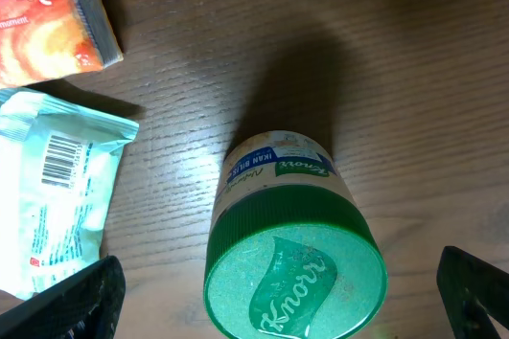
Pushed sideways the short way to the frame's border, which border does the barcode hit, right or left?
left
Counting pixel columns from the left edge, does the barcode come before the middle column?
yes
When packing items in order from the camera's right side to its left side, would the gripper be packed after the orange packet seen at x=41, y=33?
no
